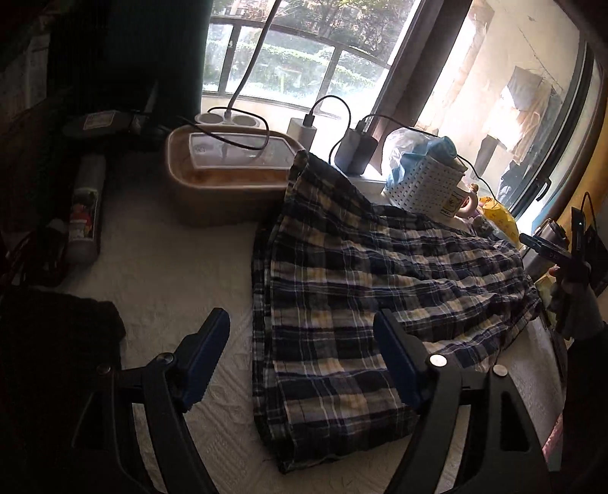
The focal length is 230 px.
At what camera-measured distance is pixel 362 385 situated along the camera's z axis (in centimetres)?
13.6

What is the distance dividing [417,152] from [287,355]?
32.7cm

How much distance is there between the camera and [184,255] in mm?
193

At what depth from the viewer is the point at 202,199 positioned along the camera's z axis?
186 mm

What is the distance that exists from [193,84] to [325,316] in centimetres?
29.7

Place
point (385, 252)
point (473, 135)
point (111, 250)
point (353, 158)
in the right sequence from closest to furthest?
point (111, 250)
point (385, 252)
point (353, 158)
point (473, 135)

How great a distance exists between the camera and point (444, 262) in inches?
10.70

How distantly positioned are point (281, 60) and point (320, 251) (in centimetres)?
175.8

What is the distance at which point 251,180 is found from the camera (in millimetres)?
206

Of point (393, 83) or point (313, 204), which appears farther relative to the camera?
point (393, 83)

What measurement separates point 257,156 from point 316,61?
67.80 inches

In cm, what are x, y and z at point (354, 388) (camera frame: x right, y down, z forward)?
(3.5, 9.1, 13.3)

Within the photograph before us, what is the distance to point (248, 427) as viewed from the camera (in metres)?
0.119

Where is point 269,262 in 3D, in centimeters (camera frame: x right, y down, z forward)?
(-2.8, 1.0, 20.1)

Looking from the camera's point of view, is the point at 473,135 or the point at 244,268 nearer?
the point at 244,268

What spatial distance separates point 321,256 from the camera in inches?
8.64

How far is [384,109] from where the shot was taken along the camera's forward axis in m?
0.373

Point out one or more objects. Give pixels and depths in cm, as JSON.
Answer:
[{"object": "plaid pants", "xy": [365, 289], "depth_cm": 21.3}, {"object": "white basket", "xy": [426, 186], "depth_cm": 31.8}, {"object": "white table", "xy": [182, 266], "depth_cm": 18.5}, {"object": "brown tray", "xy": [213, 190], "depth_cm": 18.1}]
